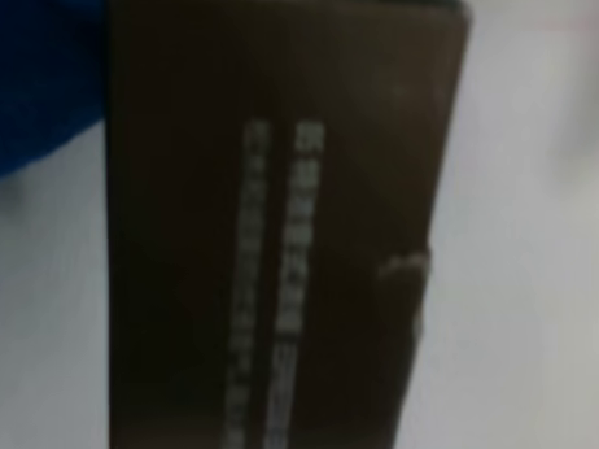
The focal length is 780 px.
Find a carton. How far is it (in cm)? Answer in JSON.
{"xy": [269, 296], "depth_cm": 7.8}
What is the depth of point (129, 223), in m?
0.07
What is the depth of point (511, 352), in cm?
16.9
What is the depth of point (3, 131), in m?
0.10
